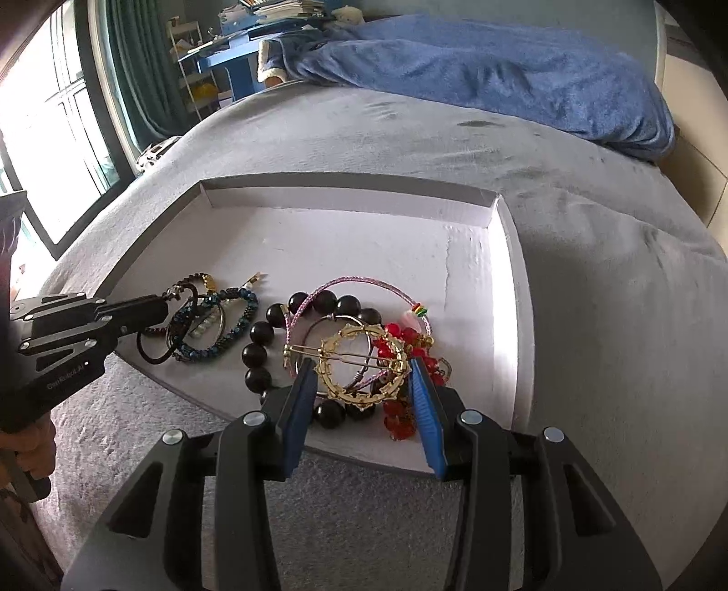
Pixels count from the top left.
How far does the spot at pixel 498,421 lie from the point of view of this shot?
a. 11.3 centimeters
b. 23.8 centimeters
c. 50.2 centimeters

a

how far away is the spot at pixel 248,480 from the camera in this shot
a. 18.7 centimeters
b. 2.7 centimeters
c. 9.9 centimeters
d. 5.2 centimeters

d

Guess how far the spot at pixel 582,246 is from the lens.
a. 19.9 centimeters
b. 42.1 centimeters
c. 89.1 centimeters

a

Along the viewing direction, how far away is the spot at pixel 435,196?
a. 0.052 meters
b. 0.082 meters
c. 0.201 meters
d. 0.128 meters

c

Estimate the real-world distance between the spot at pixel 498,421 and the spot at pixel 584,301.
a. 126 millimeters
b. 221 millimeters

a

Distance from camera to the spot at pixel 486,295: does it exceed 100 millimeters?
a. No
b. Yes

b

